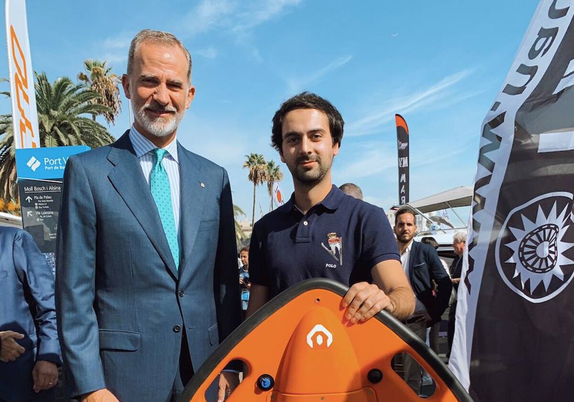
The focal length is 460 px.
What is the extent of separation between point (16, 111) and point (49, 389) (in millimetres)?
3615

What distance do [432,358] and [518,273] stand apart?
2.92ft

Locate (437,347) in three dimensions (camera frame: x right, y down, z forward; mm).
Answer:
(1943, 1893, 5906)

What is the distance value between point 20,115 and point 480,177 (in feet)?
16.8

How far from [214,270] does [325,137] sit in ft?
2.60

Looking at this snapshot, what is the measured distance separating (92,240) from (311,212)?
2.97 ft

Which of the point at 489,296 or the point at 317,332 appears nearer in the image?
the point at 317,332

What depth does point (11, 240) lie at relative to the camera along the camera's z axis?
2775 mm

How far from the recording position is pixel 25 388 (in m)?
2.62

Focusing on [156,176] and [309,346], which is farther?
[156,176]

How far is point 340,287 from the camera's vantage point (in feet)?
4.65

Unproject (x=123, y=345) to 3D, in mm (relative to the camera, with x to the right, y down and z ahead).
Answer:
(-652, 576, 1821)

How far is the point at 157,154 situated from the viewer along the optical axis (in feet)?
6.70

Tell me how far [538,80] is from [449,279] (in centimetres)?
335

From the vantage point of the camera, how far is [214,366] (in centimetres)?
144

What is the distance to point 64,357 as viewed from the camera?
5.71 ft

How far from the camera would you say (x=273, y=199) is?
14.1 metres

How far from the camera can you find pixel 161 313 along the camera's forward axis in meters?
1.86

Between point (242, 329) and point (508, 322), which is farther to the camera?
point (508, 322)

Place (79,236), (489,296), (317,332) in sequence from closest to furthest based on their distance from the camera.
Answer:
(317,332), (79,236), (489,296)

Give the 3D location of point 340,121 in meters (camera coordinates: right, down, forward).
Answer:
(0.25, -0.37, 2.16)

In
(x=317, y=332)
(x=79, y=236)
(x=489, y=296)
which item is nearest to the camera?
(x=317, y=332)

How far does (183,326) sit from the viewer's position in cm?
191
